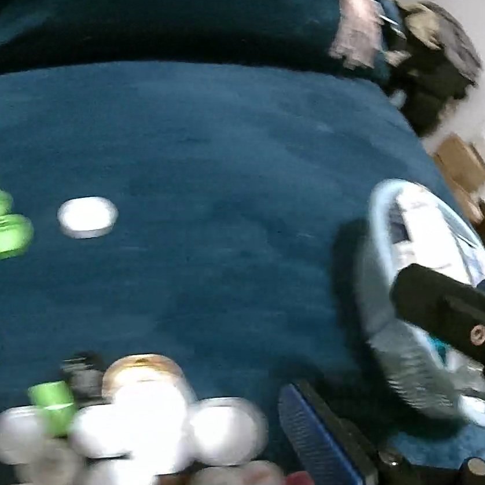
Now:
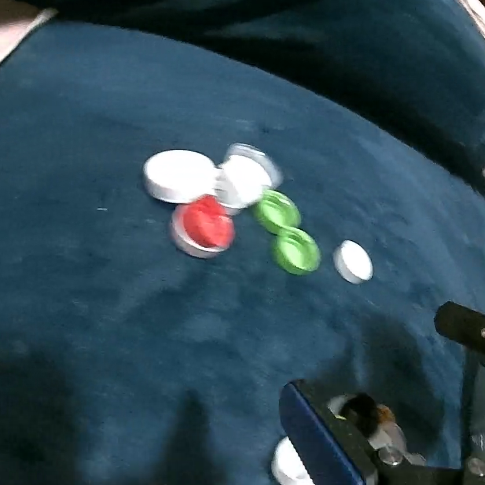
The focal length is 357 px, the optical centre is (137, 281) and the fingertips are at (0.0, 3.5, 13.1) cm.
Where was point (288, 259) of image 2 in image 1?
out of view
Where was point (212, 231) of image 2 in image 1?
out of view
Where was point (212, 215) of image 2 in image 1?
out of view
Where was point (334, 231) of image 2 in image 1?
[67, 196]
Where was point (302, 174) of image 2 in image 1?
[35, 156]
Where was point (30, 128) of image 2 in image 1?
out of view
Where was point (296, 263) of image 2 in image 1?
[3, 248]
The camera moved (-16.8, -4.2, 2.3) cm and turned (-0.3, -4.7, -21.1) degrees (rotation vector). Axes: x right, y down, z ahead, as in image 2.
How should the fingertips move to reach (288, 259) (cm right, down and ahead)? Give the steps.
In image 1: out of view, so can't triangulate
Depth ≈ 22.1 cm
Right of the camera ≈ 10.0 cm
Down from the camera ≈ -1.5 cm
From the fingertips = (right, down, depth) − fingertips = (10.0, -1.5, 22.1) − (0.0, 3.5, 13.1) = (10.0, -5.0, 9.0) cm
Would closing now pinch that exact spot? no
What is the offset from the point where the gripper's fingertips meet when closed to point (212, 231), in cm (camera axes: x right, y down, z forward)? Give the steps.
In image 1: out of view, so can't triangulate
Depth ≈ 19.6 cm
Right of the camera = (x − centre x) × depth ÷ focal length = (212 − 137) × 19.6 ÷ 357 = 4.1 cm
Down from the camera = (y − centre y) × depth ÷ focal length = (231 − 281) × 19.6 ÷ 357 = -2.7 cm
From the fingertips = (right, down, depth) − fingertips = (4.1, -2.7, 19.6) − (0.0, 3.5, 13.1) = (4.1, -6.2, 6.5) cm
Would closing now pinch that exact spot? no
